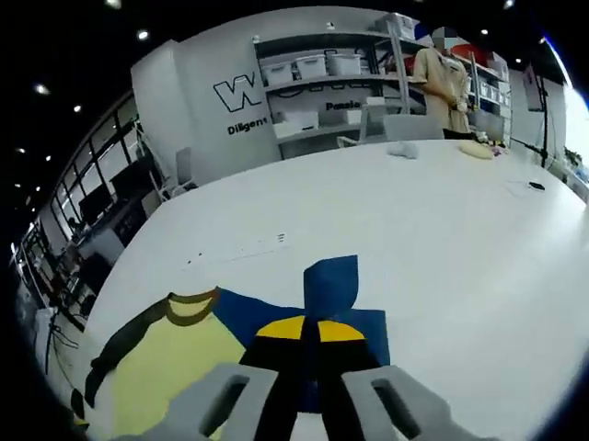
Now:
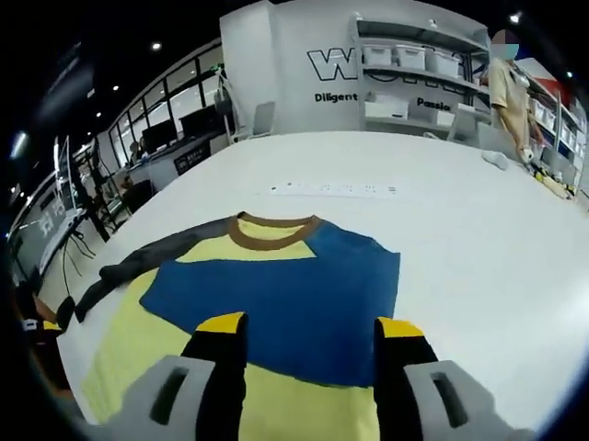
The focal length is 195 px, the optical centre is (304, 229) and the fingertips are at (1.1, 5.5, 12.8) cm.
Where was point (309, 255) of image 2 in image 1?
[218, 324]
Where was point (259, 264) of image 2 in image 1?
[190, 337]
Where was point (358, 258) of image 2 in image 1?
[251, 319]
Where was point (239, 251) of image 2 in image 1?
[175, 328]
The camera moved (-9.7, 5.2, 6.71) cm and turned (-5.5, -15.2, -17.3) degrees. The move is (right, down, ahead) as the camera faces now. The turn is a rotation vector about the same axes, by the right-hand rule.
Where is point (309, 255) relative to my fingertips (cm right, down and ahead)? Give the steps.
Same point in image 1: (218, 324)
Lens distortion: too large to triangulate
Depth ≈ 22.2 cm
Right of the camera = (x - centre x) × depth / focal length = (309 - 304) × 22.2 / 195 = 0.6 cm
Down from the camera = (y - centre y) × depth / focal length = (255 - 229) × 22.2 / 195 = 3.0 cm
From the fingertips = (right, down, depth) - fingertips = (0.6, 3.0, 22.2) - (1.1, 5.5, 12.8) = (-0.5, -2.5, 9.4) cm
Between the fingers? no
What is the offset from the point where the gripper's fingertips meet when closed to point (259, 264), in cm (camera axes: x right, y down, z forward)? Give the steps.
Same point in image 1: (190, 337)
Lens distortion: too large to triangulate
Depth ≈ 22.0 cm
Right of the camera = (x - centre x) × depth / focal length = (259 - 304) × 22.0 / 195 = -5.1 cm
Down from the camera = (y - centre y) × depth / focal length = (264 - 229) × 22.0 / 195 = 3.9 cm
From the fingertips = (right, down, depth) - fingertips = (-5.1, 3.9, 22.0) - (1.1, 5.5, 12.8) = (-6.2, -1.6, 9.2) cm
Between the fingers? no
